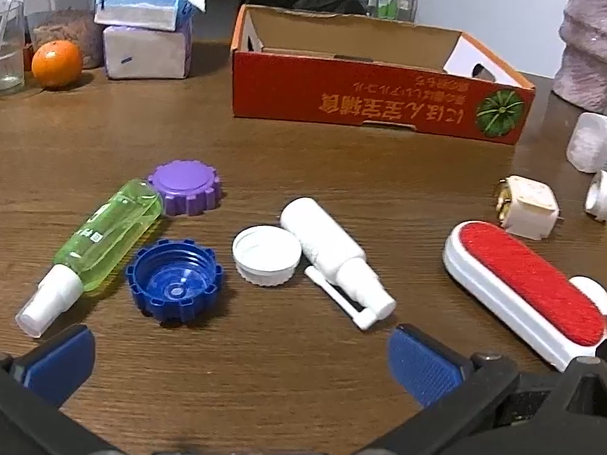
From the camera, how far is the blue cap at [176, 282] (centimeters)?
about 27.1 centimeters
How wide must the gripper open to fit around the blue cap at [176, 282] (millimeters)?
about 53 millimeters
